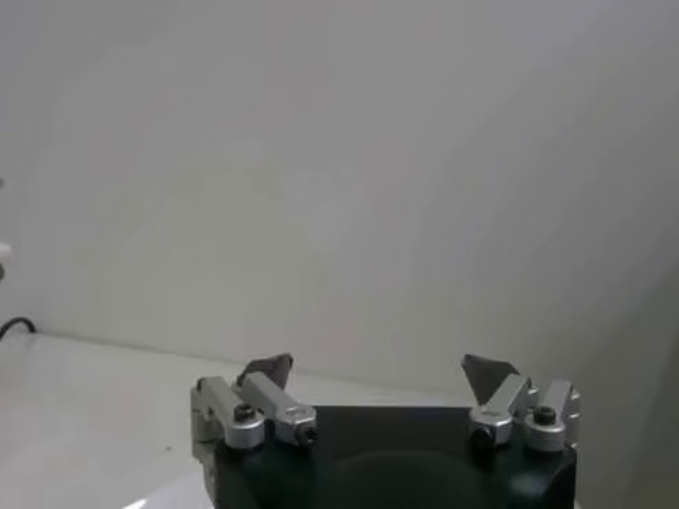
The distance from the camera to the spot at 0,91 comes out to 0.564 metres.
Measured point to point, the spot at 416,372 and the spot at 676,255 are 0.351 metres apart.
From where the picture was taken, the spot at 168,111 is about 0.551 metres away.
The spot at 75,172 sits 0.572 metres from the camera.
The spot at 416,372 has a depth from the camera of 0.580 metres.
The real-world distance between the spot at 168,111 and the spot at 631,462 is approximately 0.748 metres.
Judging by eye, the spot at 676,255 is 0.533 metres from the camera.
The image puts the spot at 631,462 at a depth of 0.584 metres.
